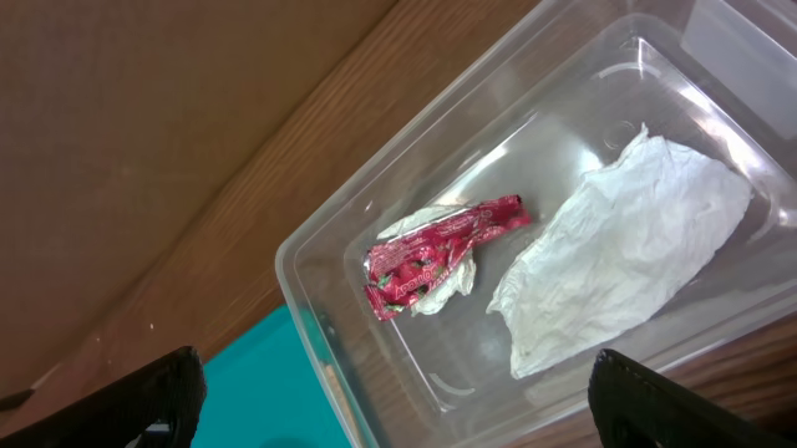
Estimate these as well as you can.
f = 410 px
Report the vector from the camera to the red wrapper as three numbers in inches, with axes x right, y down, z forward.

(0.6, 1.2, 12.4)

